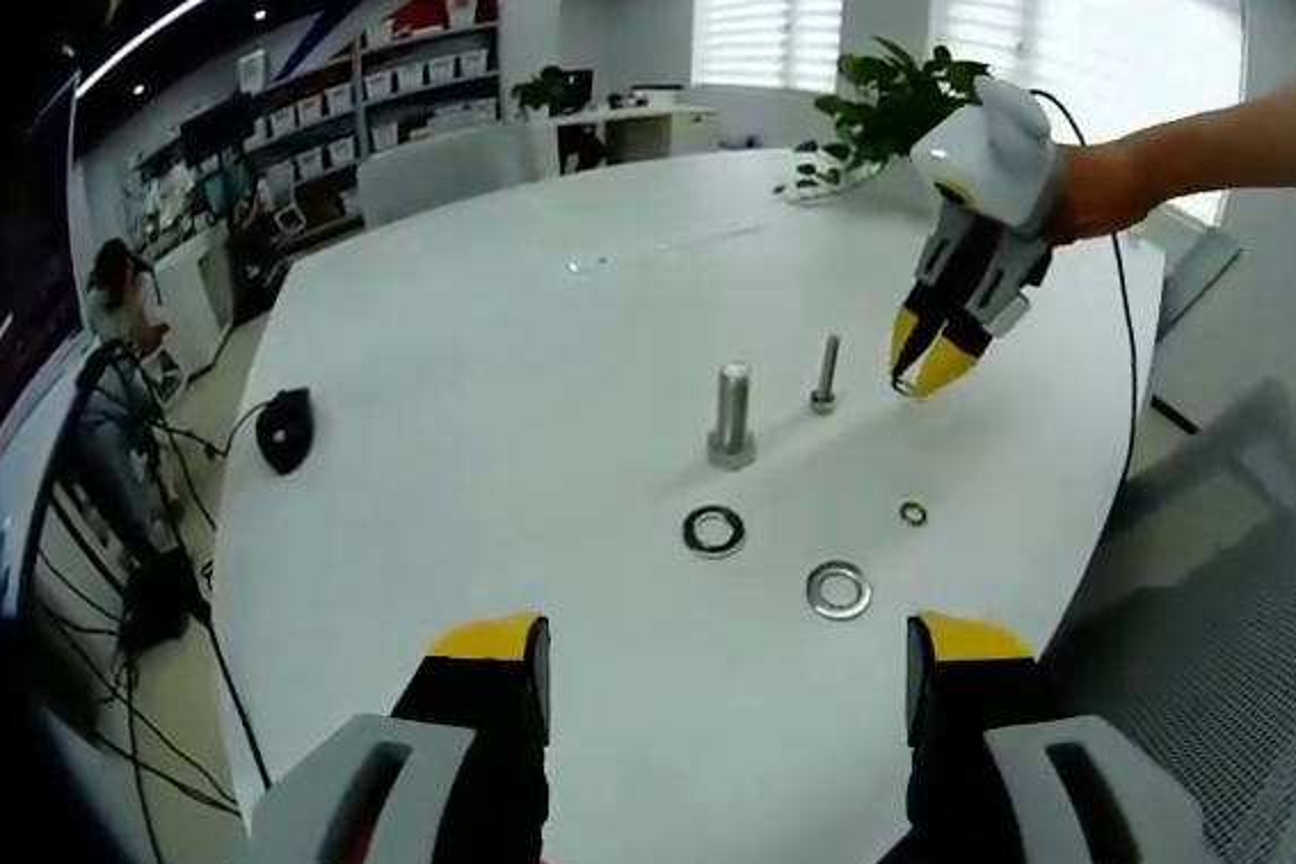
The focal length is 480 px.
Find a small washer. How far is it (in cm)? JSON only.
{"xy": [718, 513], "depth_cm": 28.1}
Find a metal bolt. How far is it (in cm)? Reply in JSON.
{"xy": [824, 401], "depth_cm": 35.5}
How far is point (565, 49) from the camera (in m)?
3.529
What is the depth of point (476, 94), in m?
3.141
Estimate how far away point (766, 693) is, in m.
0.197
